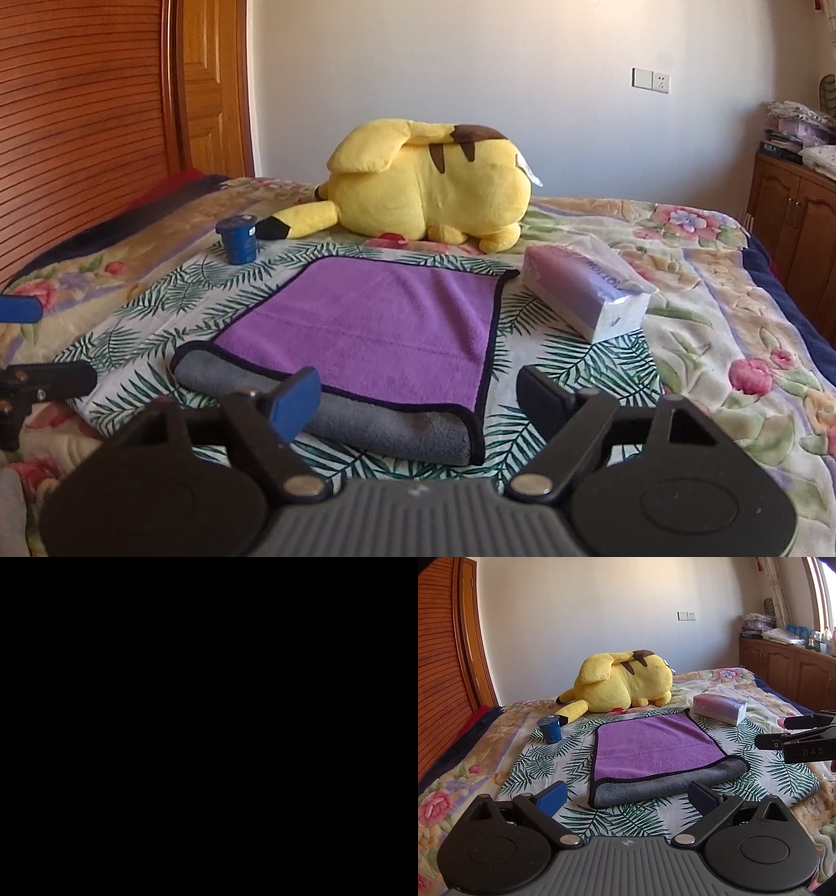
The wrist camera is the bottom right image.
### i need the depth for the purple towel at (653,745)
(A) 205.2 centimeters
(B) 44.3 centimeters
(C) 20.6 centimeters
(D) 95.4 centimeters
(B)

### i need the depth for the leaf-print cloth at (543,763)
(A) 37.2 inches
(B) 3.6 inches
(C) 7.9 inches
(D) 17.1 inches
(D)

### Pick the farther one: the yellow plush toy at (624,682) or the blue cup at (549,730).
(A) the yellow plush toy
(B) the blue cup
(A)

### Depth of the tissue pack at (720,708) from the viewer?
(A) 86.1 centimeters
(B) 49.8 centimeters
(B)

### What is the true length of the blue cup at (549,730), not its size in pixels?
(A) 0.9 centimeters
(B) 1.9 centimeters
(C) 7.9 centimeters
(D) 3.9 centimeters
(C)

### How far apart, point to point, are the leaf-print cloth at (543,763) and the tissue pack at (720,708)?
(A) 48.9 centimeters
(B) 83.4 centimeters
(A)

